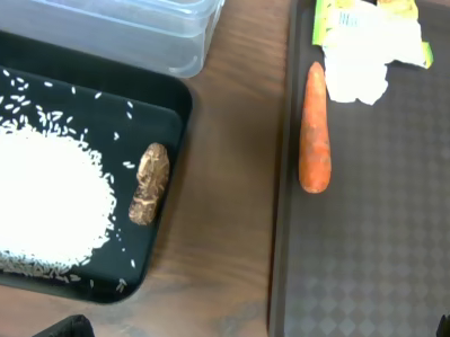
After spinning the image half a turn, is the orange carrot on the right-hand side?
no
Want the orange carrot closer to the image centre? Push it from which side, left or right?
right
